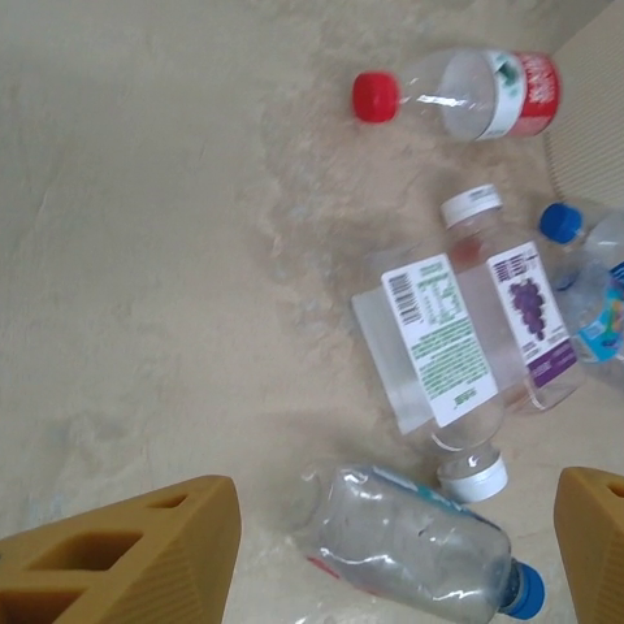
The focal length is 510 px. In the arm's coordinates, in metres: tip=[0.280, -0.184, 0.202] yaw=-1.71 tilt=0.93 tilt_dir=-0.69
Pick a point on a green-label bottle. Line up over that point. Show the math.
Green-label bottle: pixel (440, 345)
Going straight down, the gripper lands at: (169, 472)
Offset right in the image ≈ 0.131 m
Offset up in the image ≈ 0.072 m
Image right, in the arm's axes = (cos(yaw), sin(yaw)) = (cos(-1.71), sin(-1.71)) = (-0.139, -0.990)
Image up, in the arm's axes = (-sin(yaw), cos(yaw)) = (0.990, -0.139)
Move = offset right × image right + offset up × image up = 0.131 × (-0.139, -0.990) + 0.072 × (0.990, -0.139) = (0.053, -0.140) m
Goal = tip + move = (0.280, -0.184) + (0.053, -0.140) = (0.333, -0.324) m
Length of the move = √(0.053² + (-0.140)²) = 0.150 m
Lined up already (within 0.02 m)? 0.150 ≥ 0.02, so no
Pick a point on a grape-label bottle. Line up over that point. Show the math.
Grape-label bottle: pixel (524, 312)
Going straight down, the gripper lands at: (169, 472)
Offset right in the image ≈ 0.205 m
Offset up in the image ≈ 0.103 m
Image right, in the arm's axes = (cos(yaw), sin(yaw)) = (cos(-1.71), sin(-1.71)) = (-0.139, -0.990)
Image up, in the arm's axes = (-sin(yaw), cos(yaw)) = (0.990, -0.139)
Move = offset right × image right + offset up × image up = 0.205 × (-0.139, -0.990) + 0.103 × (0.990, -0.139) = (0.073, -0.217) m
Goal = tip + move = (0.280, -0.184) + (0.073, -0.217) = (0.353, -0.401) m
Length of the move = √(0.073² + (-0.217)²) = 0.229 m
Lined up already (within 0.02 m)? 0.229 ≥ 0.02, so no
